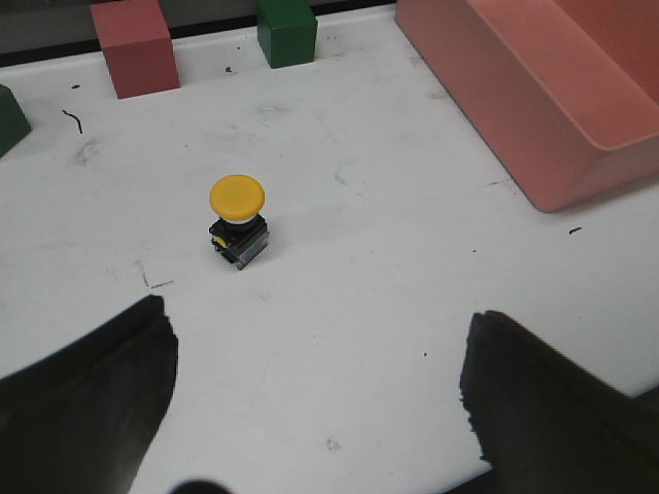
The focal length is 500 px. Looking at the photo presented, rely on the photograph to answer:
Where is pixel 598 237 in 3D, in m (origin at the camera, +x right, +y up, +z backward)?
(0.242, -0.012, -0.458)

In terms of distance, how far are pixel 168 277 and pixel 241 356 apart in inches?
3.39

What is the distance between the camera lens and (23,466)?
2.54 inches

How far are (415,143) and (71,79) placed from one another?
1.110 ft

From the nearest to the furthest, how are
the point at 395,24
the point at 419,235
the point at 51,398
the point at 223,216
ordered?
the point at 51,398 < the point at 223,216 < the point at 419,235 < the point at 395,24

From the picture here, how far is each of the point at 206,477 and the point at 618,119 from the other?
1.707 ft

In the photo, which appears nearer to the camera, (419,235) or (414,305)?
(414,305)

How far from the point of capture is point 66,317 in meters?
0.366

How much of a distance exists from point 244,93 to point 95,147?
149 millimetres

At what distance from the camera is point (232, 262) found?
0.402 metres

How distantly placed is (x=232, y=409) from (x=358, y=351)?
0.323ft

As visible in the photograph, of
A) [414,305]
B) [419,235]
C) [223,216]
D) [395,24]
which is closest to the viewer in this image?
[223,216]

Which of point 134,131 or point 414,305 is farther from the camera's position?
point 134,131

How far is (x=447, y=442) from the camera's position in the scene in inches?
13.73

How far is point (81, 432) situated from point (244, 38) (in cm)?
52.9

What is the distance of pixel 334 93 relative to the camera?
1.711 feet

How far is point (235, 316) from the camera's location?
38.1cm

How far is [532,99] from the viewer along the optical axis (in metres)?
0.426

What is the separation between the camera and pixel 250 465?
32.7 cm

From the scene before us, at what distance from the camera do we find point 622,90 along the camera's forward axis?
57.0cm

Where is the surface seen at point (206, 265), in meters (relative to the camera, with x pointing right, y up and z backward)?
(-0.098, -0.032, -0.401)

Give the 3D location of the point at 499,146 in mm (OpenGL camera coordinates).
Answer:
(162, 74, -486)

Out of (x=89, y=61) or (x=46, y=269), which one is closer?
(x=46, y=269)
